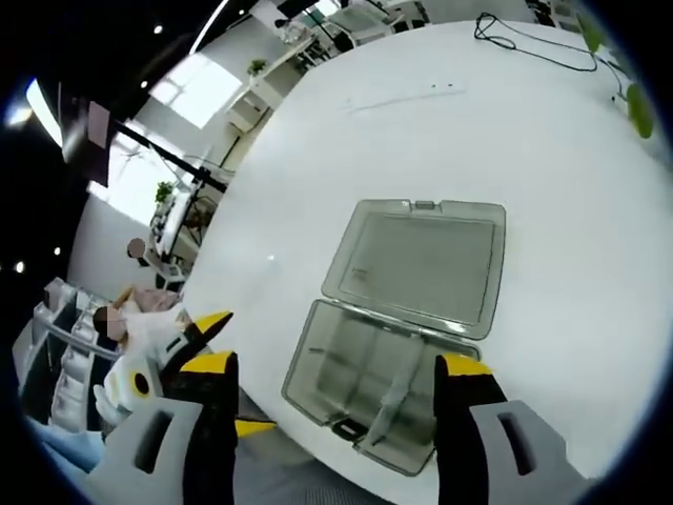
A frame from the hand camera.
Measured from the camera, the spot at 203,342 is 8.5 inches away.
Between the spot at 313,386 and the box at 421,264, the one lying at greater depth is the spot at 313,386.
Of the spot at 508,376 and the spot at 278,82, the camera is closer to the spot at 508,376.
When the spot at 153,183 and the spot at 482,142 are compared by distance to the camera, the closer is the spot at 482,142.
